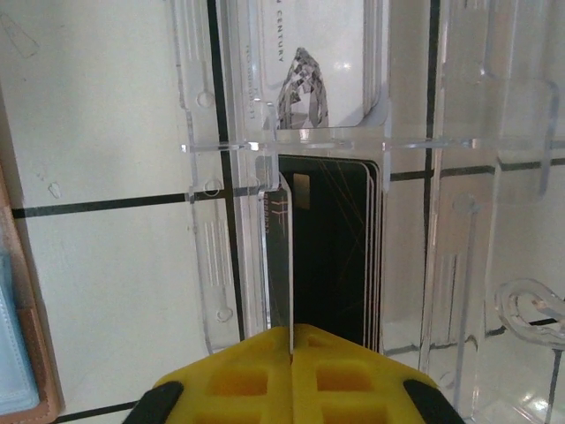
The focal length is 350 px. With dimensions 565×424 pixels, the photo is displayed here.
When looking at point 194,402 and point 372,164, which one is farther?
point 372,164

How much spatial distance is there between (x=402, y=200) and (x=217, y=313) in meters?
0.106

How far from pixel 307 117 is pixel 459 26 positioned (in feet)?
0.371

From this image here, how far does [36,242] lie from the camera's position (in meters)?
0.144

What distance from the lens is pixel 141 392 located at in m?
0.169

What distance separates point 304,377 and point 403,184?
130 millimetres

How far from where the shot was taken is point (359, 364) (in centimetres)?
6.9

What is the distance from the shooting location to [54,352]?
15.5 cm

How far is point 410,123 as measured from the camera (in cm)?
16.6

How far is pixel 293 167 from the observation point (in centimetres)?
11.1

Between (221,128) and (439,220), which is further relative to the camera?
(439,220)

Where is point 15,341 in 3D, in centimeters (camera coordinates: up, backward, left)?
(-5.4, -14.7, 11.4)

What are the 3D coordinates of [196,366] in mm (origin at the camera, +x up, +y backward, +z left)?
(-30, -69, 17)

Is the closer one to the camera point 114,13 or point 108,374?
point 114,13

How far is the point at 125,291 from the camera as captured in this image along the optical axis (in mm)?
156

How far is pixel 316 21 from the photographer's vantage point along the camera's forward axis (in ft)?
0.299

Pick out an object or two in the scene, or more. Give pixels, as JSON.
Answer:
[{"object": "clear plastic tray", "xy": [199, 222]}]

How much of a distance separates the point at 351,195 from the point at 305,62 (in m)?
0.040
